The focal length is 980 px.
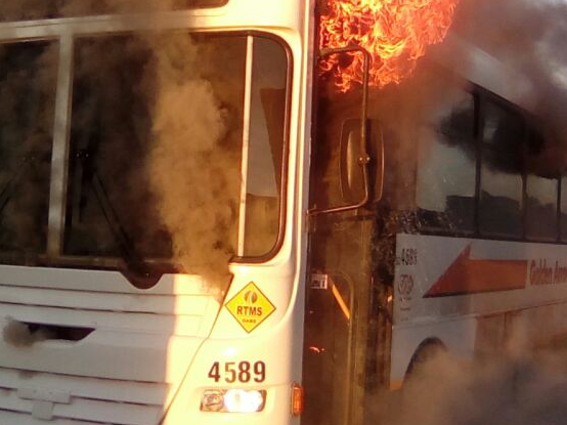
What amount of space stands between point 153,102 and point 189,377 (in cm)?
137

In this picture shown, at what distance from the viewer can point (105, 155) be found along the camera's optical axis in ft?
16.5

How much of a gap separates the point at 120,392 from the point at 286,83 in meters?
1.74

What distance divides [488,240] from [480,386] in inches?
46.2

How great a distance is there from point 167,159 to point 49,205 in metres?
0.74

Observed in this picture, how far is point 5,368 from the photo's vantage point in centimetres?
514

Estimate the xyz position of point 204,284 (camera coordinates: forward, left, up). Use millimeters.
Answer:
(4738, 383, -345)

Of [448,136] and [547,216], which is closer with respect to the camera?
[448,136]

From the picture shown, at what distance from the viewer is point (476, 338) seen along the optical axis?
7.70 metres

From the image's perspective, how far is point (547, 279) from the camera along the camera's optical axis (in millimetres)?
9778

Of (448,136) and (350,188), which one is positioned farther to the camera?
(448,136)

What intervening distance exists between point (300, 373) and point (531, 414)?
17.2 ft

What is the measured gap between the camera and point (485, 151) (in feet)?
25.6

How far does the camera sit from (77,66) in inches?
202

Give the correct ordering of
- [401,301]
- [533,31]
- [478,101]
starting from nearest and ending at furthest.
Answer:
1. [401,301]
2. [478,101]
3. [533,31]

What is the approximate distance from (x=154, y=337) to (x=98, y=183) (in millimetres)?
852

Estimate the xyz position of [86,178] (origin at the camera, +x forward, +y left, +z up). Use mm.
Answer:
(5052, 1015, 174)

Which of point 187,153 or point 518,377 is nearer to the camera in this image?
point 187,153

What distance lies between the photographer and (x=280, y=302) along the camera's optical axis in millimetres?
4748

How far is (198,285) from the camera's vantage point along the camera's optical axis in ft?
15.6

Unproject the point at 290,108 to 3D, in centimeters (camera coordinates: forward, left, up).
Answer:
(487, -3, 52)

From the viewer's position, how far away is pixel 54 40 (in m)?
5.21

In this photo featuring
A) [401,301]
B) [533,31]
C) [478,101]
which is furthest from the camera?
[533,31]
